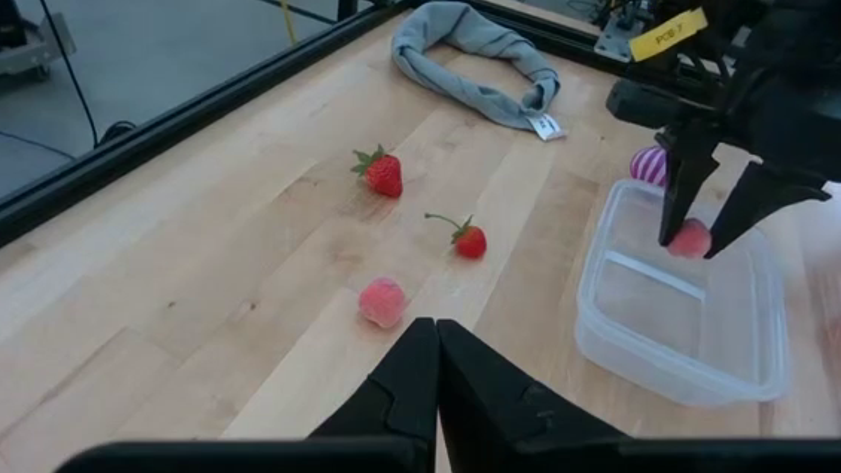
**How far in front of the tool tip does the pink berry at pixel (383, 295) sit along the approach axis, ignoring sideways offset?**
19.1 centimetres

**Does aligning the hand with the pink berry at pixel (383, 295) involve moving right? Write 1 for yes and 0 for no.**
0

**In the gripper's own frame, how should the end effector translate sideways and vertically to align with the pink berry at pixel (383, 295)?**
left 1.9 centimetres / down 7.3 centimetres

